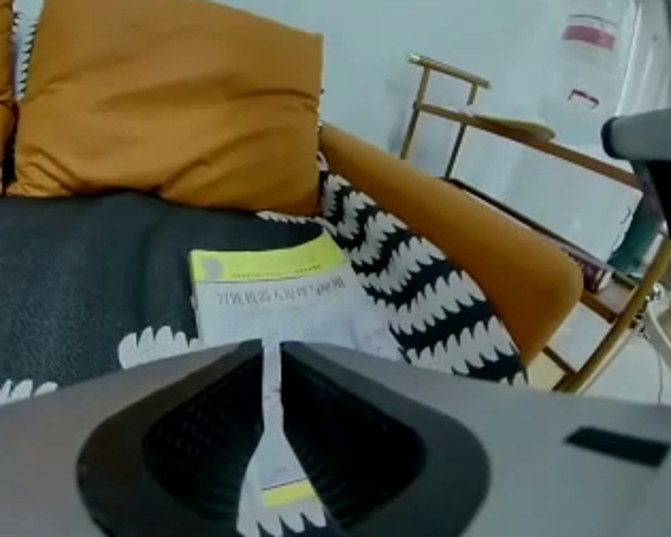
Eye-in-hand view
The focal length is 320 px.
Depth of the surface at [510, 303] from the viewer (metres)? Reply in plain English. From the lens, the surface at [510, 303] is about 0.370 metres away.
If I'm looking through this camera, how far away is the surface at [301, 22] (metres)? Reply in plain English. Measured from the camera, the surface at [301, 22] is 0.607 metres away.
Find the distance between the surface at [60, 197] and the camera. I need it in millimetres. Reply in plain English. The distance between the lens and the surface at [60, 197] is 342 millimetres.
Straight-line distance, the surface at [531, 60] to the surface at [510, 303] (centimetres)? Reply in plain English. As the crow flies, the surface at [531, 60] to the surface at [510, 303] is 134.0 centimetres.
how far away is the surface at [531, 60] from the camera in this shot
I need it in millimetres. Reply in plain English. Measured from the camera, the surface at [531, 60] is 1123 millimetres away.
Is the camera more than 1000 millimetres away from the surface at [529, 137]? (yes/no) No.
